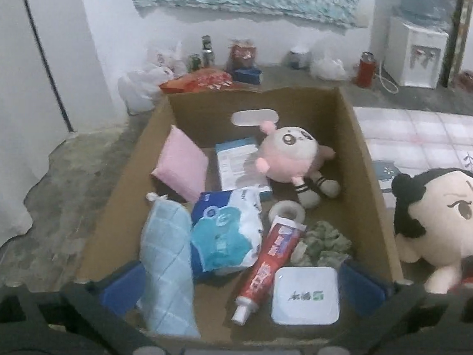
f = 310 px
Scanning the photo from the right edge inward, does the green scrunchie show up earlier than the blue-and-white plastic tissue pack? Answer: yes
If the image were flipped vertically, which would be further left, the light blue quilted cloth roll or the pink round-headed plush animal? Answer: the light blue quilted cloth roll
If the arm was aimed at the green scrunchie but stopped at the light blue quilted cloth roll, on which side of its target did it miss, right or left? Answer: left
